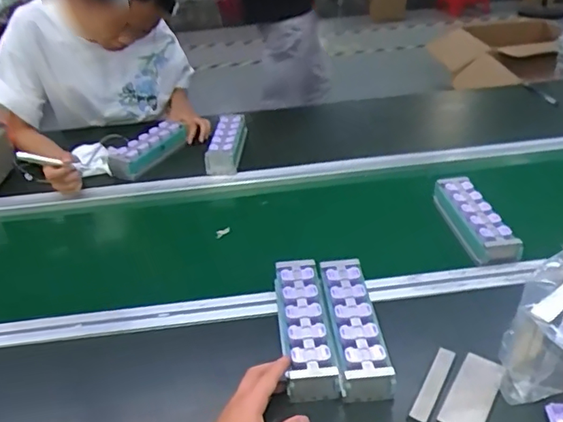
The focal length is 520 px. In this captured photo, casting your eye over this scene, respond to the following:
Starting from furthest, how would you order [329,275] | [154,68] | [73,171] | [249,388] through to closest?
[154,68], [73,171], [329,275], [249,388]

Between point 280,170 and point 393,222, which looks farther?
point 393,222

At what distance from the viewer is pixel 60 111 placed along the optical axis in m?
1.106

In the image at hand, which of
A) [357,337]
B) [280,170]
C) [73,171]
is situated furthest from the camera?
[280,170]

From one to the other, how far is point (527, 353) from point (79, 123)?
38.56 inches

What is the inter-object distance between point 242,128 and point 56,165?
1.253ft

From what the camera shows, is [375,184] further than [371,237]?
No

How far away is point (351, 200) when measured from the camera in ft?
3.593

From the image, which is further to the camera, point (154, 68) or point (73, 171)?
point (154, 68)

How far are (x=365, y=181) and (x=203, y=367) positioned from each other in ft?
1.713

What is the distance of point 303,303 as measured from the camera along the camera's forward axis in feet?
2.126

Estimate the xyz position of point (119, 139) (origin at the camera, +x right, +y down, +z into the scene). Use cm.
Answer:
(-32.5, -14.3, 103.7)

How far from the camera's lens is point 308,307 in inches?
25.27

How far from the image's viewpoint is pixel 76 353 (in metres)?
0.679

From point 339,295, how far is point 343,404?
0.132 meters

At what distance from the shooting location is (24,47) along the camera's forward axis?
969 mm

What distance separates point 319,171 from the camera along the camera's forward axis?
3.366ft

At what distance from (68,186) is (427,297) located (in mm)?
632

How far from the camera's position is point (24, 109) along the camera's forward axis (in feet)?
3.471

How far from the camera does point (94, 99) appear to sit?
43.49 inches

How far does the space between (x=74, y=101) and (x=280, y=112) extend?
0.468m

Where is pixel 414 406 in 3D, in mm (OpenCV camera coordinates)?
(144, 213, 571)

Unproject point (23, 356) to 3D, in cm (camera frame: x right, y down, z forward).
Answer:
(-33.7, 19.0, 67.1)
